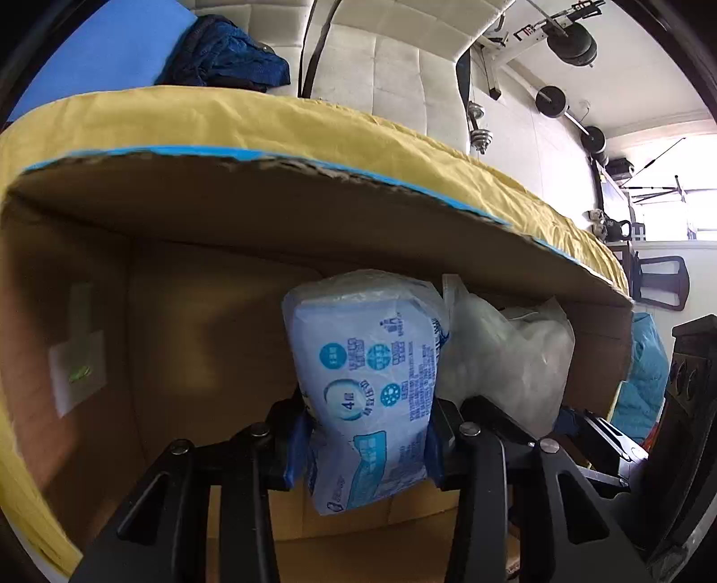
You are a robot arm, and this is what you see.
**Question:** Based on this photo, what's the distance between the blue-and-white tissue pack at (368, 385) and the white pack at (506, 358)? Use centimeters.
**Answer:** 8.3 centimeters

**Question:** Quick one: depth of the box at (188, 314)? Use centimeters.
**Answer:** 13.3 centimeters

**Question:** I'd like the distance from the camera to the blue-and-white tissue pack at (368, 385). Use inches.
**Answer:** 3.0 inches

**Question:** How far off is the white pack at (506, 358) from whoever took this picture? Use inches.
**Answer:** 4.8 inches

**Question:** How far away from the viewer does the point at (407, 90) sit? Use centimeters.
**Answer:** 51.0 centimeters

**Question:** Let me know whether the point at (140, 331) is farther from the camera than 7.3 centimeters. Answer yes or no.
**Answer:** yes

